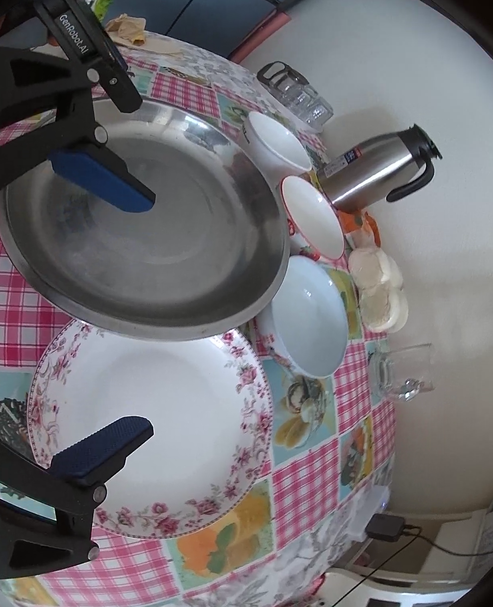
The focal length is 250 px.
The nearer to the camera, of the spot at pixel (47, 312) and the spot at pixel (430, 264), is the spot at pixel (47, 312).
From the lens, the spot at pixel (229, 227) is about 21.4 cm away.
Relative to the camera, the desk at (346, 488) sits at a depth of 27.4 cm.
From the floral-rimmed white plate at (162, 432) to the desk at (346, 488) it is 31.1 cm.
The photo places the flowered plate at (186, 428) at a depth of 16.7 cm.
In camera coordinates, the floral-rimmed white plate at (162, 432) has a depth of 15.6 cm.
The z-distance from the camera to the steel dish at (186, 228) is 19.1 cm.
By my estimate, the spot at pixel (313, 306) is 25.7 cm from the camera.
